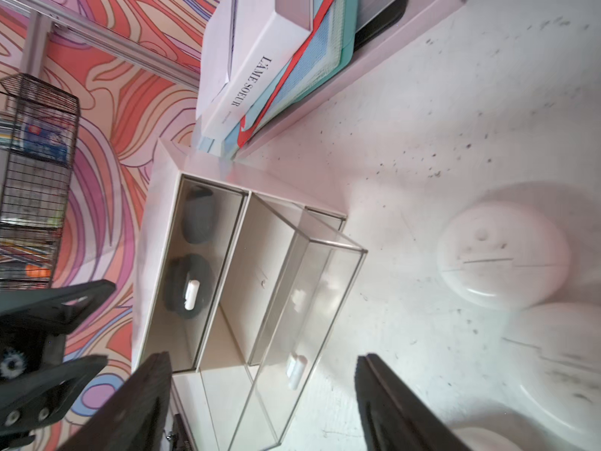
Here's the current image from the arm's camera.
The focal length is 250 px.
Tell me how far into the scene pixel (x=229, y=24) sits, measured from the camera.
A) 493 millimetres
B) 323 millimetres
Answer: B
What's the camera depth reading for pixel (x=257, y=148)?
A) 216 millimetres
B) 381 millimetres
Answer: B
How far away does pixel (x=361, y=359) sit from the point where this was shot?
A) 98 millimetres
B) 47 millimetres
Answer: A
